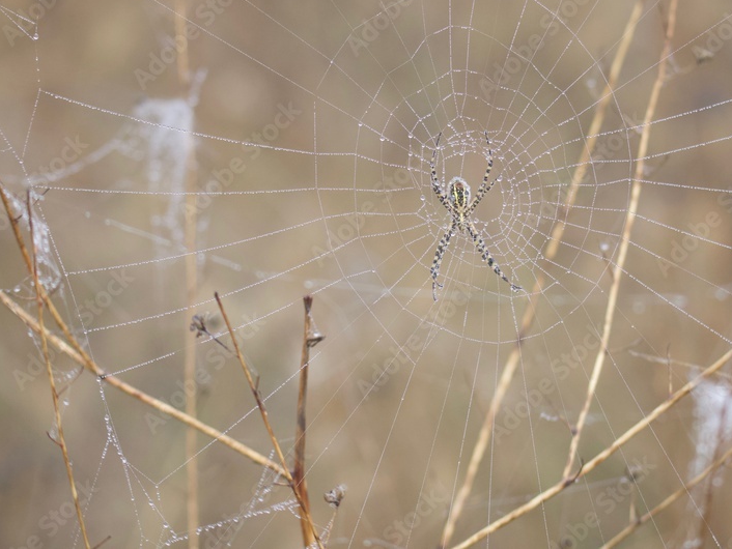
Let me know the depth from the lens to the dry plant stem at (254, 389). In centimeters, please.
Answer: 28.3 cm.
